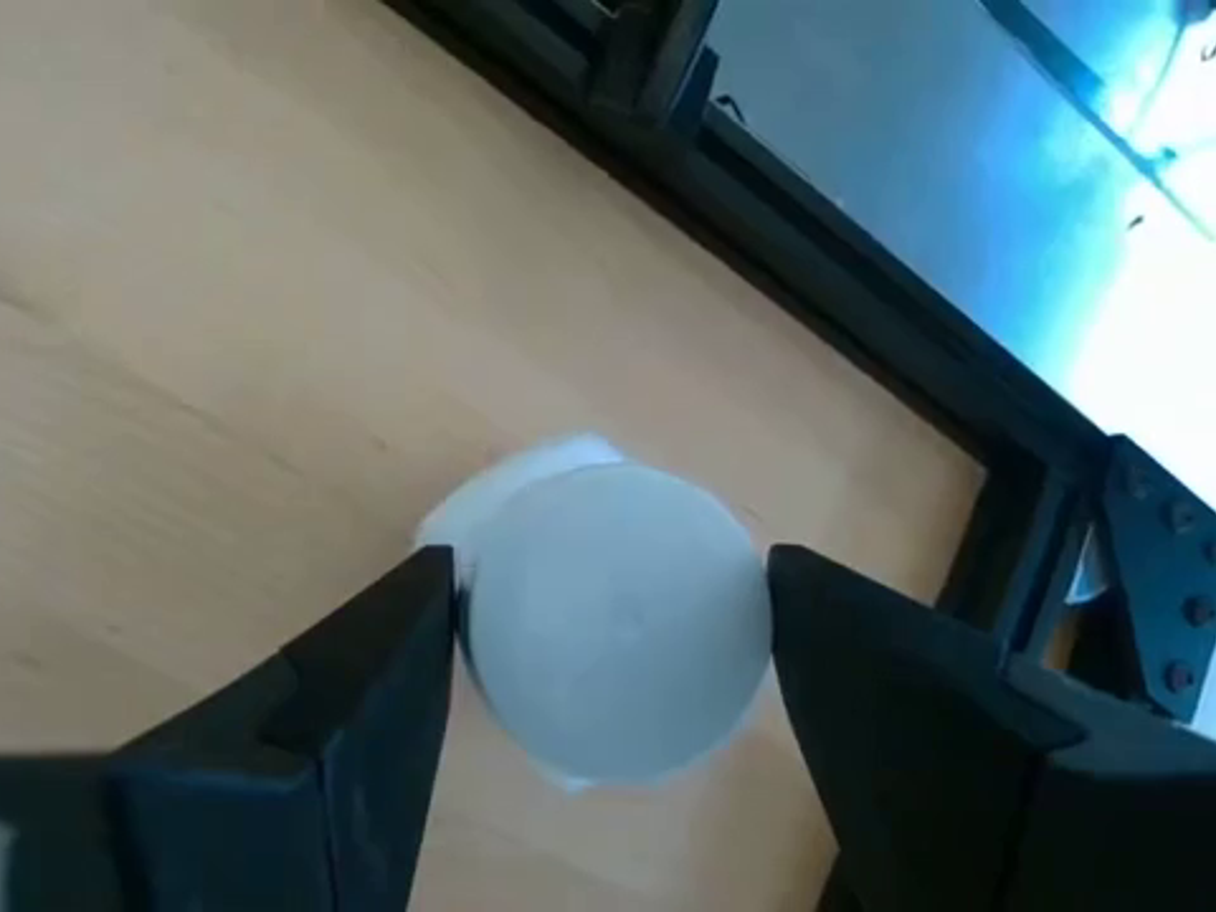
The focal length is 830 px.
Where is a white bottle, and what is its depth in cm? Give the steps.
Pixel: (616, 621)
Edges: (606, 457), (628, 780)
Size in the image = sqrt((628 - 606)^2 + (780 - 457)^2) = 324 px
Real size: about 3.8 cm
Distance from the camera = focal length * real size / size in the image = 830 * 3.8 / 324 = 9.7 cm
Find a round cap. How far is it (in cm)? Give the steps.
Pixel: (482, 637)
Edges: (619, 464), (619, 781)
Size in the image = 781 - 464 = 317 px
Real size: about 3.7 cm
Distance from the camera = focal length * real size / size in the image = 830 * 3.7 / 317 = 9.7 cm
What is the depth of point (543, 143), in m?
0.195
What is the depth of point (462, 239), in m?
0.187
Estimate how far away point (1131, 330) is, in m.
0.266
